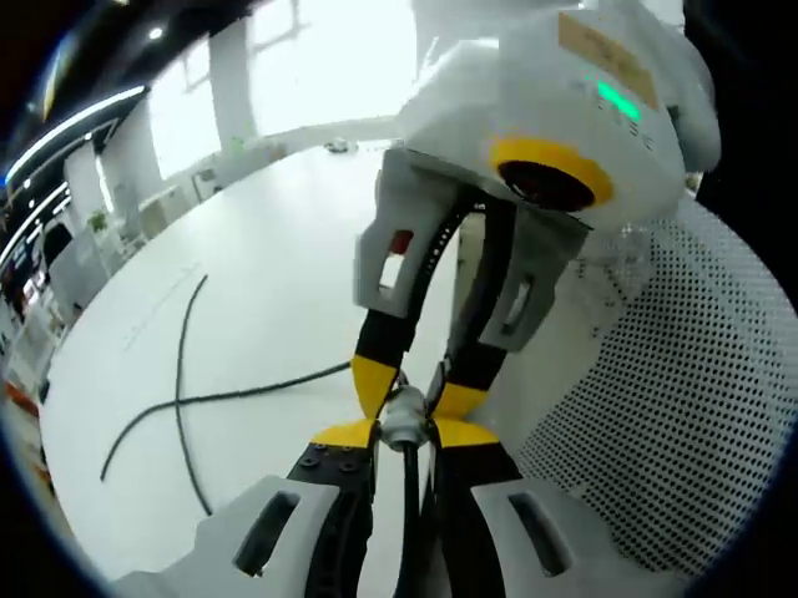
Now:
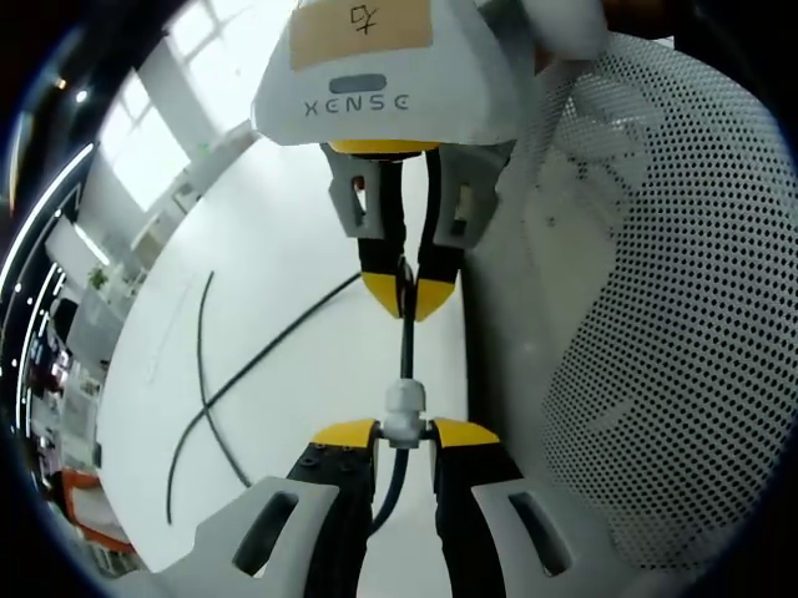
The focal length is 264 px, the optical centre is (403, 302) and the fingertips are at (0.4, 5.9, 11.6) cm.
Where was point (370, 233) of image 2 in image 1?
[390, 307]
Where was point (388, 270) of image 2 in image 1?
[389, 361]
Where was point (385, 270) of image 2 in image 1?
[386, 360]
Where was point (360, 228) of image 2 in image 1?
[379, 298]
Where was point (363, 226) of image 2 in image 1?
[383, 296]
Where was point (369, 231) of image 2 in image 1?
[390, 303]
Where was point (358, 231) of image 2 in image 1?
[375, 300]
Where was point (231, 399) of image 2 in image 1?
[205, 410]
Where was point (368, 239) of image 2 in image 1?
[383, 314]
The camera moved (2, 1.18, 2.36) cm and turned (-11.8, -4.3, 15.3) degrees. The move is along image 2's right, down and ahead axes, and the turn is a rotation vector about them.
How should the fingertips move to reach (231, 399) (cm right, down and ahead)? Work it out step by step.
Match in image 1: (205, 410)
Lens distortion: too large to triangulate
Depth: about 25.1 cm
Right of the camera: about -20.5 cm
Down from the camera: about 11.6 cm
From the fingertips = (right, down, depth) - fingertips = (-20.5, 11.6, 25.1) - (0.4, 5.9, 11.6) = (-20.9, 5.7, 13.5) cm
Between the fingers? no
